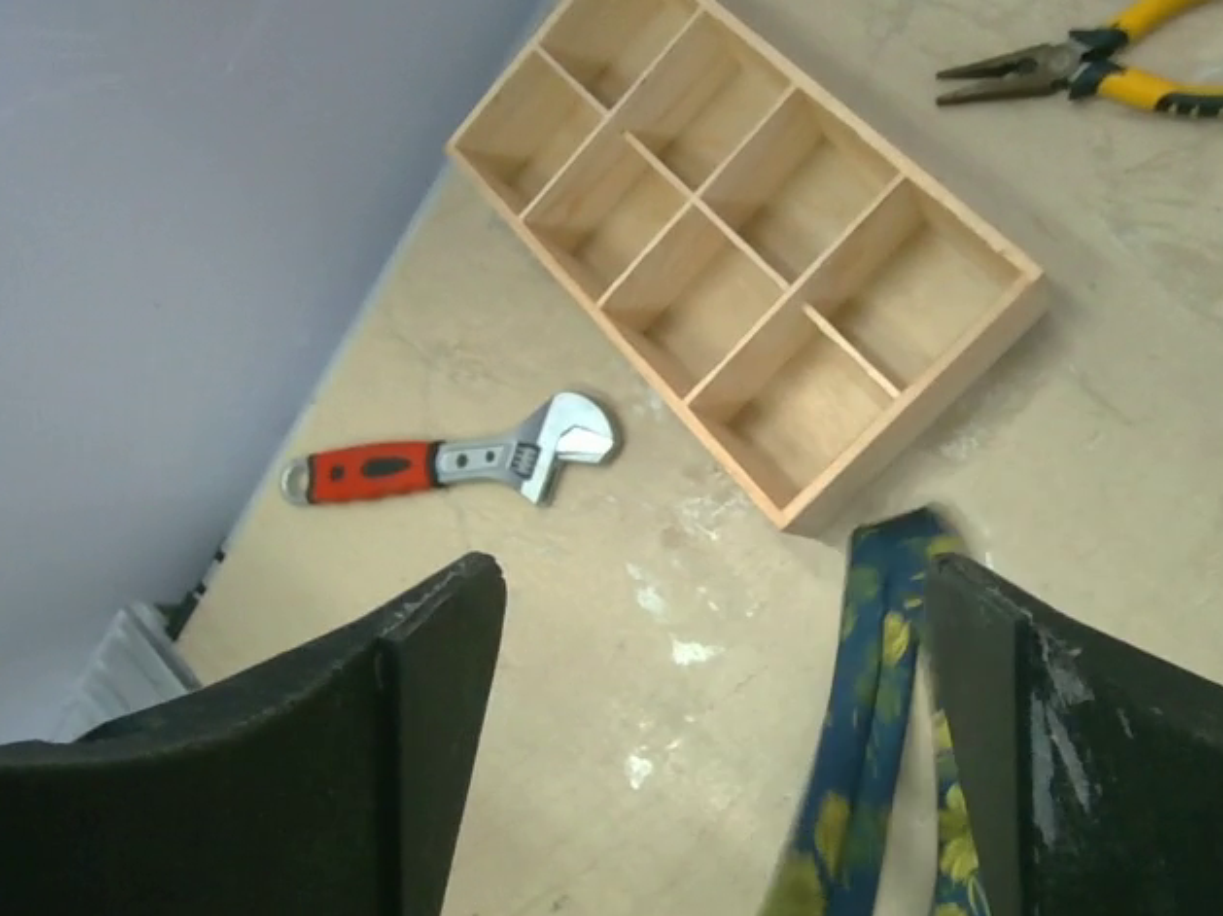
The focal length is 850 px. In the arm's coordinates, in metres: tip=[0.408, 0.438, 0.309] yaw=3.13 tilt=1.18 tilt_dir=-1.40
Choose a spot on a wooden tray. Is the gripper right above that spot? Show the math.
Wooden tray: at (805, 292)
Going straight down, the gripper lands at: (946, 643)
Error right in the image ≈ -0.046 m
Error up in the image ≈ 0.160 m
Image right, in the arm's axes = (cos(yaw), sin(yaw)) = (cos(3.13), sin(3.13)) = (-1.000, 0.012)
Image up, in the arm's axes = (-sin(yaw), cos(yaw)) = (-0.012, -1.000)
Move = error right × image right + error up × image up = -0.046 × (-1.000, 0.012) + 0.160 × (-0.012, -1.000) = (0.044, -0.161) m
Target = tip + move = (0.408, 0.438) + (0.044, -0.161) = (0.452, 0.277) m
Length of the move = √(0.044² + (-0.161)²) = 0.167 m
Lined up (within 0.02 m)? 0.167 ≥ 0.02, so no
